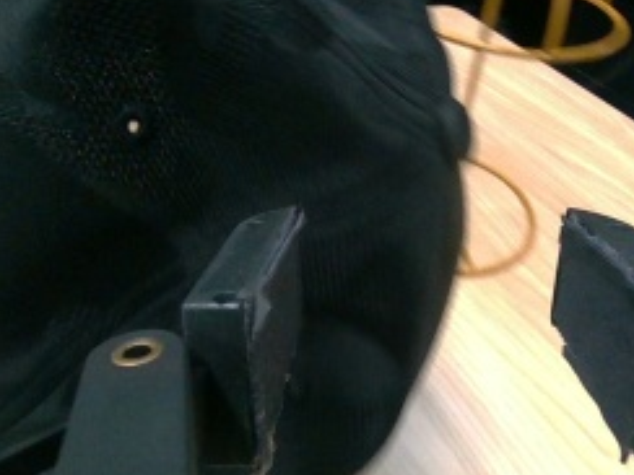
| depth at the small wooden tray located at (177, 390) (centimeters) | Not in this picture. |
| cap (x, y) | (146, 151) |
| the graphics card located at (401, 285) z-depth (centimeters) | No graphics card in this image. |
